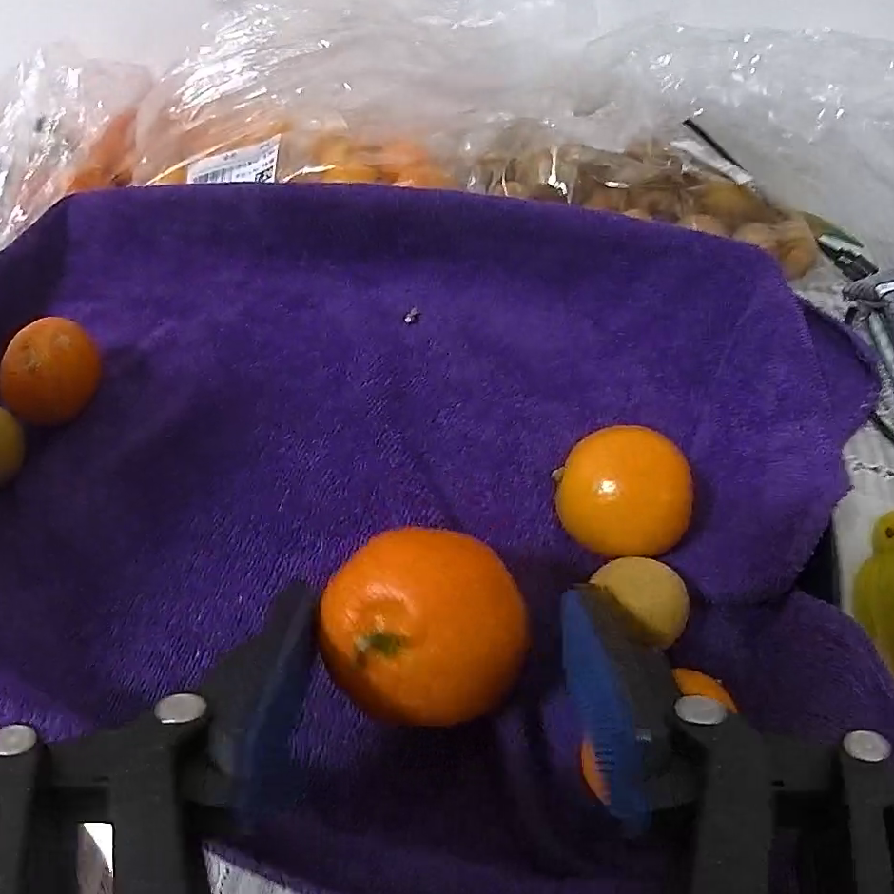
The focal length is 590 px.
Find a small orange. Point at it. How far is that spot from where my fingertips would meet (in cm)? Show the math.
Where the fingertips would meet: at (444, 609), depth ≈ 12.9 cm
Small orange: at (425, 617), depth ≈ 9.1 cm
Ahead = object depth - fingertip depth = 9.1 - 12.9 = -3.8 cm
Right of the fingertips ≈ -0.3 cm
Down from the fingertips ≈ -0.9 cm
Total distance = √(ahead² + right² + down²) = √((-3.8)² + (-0.3)² + (-0.9)²) = 3.9 cm
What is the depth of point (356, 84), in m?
0.240
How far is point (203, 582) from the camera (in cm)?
14.5
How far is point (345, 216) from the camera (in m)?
0.212
